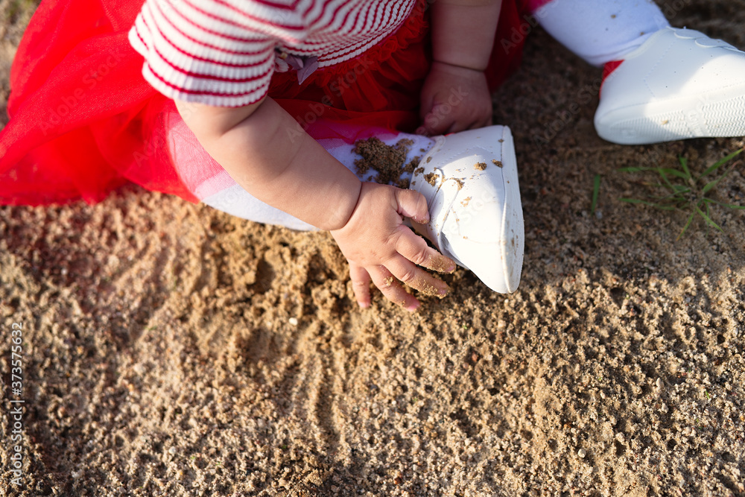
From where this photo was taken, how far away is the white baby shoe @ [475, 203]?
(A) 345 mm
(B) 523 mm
A
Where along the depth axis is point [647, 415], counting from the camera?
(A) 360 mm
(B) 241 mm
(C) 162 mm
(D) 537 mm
A
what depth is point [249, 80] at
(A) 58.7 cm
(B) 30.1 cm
B
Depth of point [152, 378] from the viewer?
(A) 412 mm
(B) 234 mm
A
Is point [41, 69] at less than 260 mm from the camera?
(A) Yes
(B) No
B
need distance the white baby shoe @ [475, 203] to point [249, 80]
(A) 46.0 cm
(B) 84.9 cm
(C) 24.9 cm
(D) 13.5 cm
D
